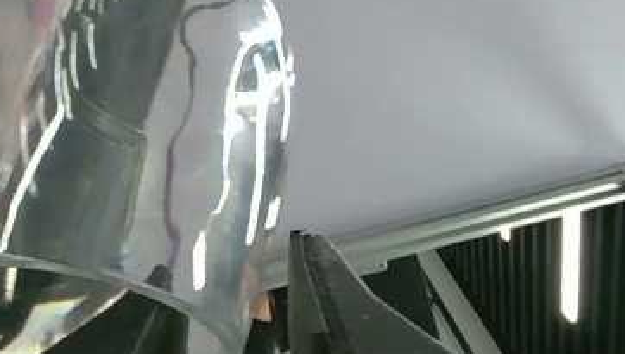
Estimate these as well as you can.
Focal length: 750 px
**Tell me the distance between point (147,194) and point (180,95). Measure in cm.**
2.0 centimetres

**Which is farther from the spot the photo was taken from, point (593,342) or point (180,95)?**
point (593,342)

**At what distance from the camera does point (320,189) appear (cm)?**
84.7 centimetres

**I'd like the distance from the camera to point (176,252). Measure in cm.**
12.9 centimetres

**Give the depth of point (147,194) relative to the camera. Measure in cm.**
12.9 centimetres

